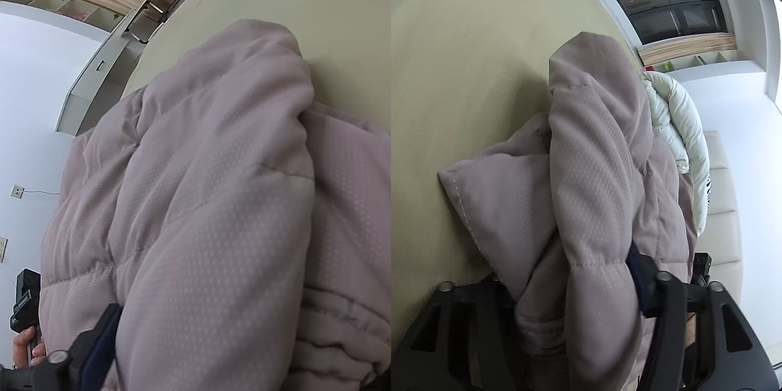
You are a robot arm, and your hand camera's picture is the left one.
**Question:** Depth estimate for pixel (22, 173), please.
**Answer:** 1452 mm

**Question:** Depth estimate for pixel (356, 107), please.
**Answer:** 113 mm

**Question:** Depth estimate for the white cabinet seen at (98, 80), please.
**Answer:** 1493 mm

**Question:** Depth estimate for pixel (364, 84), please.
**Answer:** 113 mm

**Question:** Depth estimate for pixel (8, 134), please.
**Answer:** 1435 mm

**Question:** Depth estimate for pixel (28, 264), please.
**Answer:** 1334 mm

